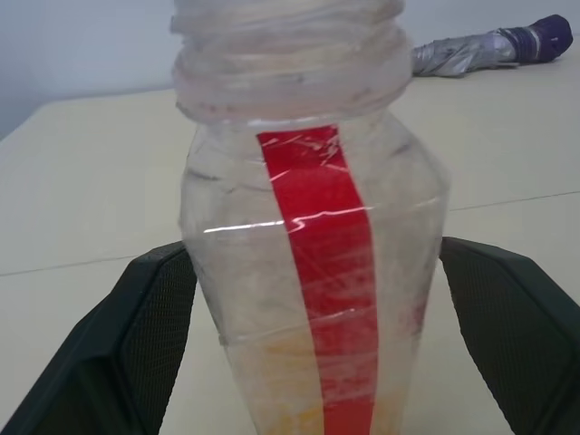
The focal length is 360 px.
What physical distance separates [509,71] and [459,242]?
46.0cm

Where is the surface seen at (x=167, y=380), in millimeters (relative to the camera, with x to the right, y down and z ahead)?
(-25, 33, 71)

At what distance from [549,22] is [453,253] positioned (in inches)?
19.64

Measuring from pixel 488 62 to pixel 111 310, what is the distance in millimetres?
508

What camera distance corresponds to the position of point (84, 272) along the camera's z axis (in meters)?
0.222

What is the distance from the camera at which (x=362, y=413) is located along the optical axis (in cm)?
8.5

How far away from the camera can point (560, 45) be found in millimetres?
428

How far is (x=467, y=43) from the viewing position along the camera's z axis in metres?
0.424

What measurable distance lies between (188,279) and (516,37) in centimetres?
50.7

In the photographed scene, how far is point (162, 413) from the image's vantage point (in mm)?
70

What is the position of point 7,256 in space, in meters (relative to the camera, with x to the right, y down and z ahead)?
(-0.193, 0.026, 0.240)

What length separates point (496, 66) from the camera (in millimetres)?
443

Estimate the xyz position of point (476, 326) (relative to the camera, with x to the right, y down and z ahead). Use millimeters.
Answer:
(42, 24, 80)

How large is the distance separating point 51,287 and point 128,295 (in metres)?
0.190

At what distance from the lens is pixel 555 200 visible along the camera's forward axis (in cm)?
23.4

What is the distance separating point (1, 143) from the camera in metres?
0.404

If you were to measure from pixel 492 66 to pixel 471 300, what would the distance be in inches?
18.39

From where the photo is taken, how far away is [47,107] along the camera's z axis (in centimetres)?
48.2
